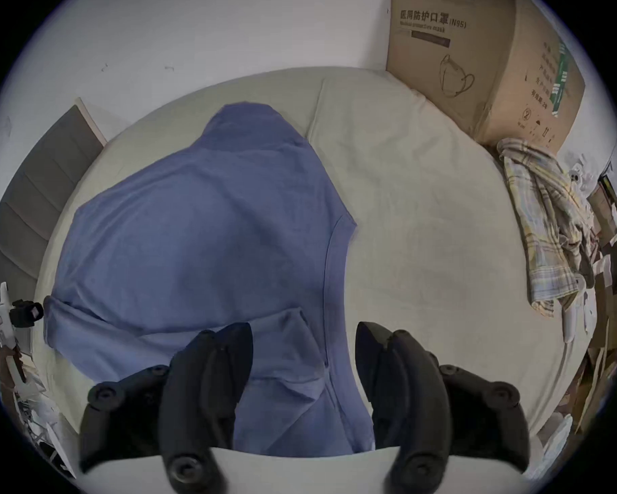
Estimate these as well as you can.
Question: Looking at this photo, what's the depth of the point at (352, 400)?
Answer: 11.9cm.

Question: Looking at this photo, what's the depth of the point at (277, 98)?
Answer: 35.9cm.

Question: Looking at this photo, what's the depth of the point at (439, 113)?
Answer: 33.9cm.

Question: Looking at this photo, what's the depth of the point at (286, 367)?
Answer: 13.3cm.

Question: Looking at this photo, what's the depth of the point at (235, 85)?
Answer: 47.6cm.

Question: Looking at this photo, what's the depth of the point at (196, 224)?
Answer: 19.9cm.

